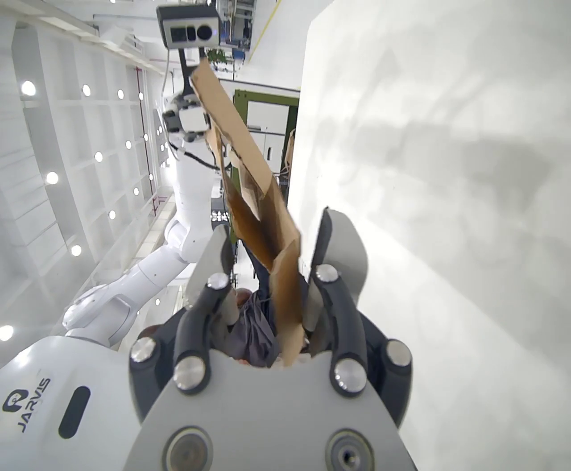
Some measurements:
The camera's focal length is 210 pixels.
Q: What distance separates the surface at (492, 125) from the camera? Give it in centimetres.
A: ~16.1 centimetres
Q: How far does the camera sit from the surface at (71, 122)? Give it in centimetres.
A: ~385.1 centimetres
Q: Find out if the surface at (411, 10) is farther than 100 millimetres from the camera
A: Yes
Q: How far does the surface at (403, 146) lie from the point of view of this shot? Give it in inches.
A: ~10.1 inches
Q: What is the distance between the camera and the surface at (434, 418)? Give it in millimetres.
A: ~210 millimetres
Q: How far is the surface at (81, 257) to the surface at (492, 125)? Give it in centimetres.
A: ~597.5 centimetres
